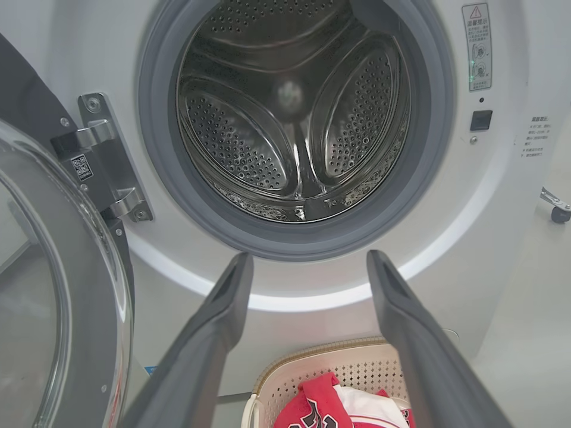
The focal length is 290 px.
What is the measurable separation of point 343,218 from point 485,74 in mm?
213

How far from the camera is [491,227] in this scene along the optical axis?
0.337 metres

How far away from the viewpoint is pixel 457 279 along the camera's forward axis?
1.237ft

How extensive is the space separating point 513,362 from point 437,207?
15.01 inches

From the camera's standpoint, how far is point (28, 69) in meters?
0.201

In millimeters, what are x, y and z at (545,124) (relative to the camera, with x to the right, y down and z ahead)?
(265, -91, 275)

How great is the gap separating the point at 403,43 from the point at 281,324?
0.362 meters

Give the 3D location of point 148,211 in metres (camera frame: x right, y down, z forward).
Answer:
(-0.147, -0.002, 0.330)

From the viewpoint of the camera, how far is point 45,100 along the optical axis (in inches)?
8.38

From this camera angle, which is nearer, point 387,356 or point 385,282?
point 385,282

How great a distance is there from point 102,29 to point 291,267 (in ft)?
1.007

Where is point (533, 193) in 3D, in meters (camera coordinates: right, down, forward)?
(0.286, -0.023, 0.316)

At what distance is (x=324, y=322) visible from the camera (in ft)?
1.331

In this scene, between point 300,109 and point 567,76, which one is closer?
point 567,76

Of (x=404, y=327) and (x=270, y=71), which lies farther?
(x=270, y=71)

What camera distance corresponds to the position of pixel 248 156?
642mm

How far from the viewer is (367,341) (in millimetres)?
419

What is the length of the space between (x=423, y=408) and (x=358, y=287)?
1.136 ft

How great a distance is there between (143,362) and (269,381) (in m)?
0.189

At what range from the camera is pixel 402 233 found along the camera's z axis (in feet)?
1.176

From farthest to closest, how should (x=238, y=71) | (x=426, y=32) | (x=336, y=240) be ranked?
1. (x=238, y=71)
2. (x=336, y=240)
3. (x=426, y=32)

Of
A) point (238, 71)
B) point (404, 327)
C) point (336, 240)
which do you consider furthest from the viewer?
point (238, 71)

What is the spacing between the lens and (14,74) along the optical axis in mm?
188
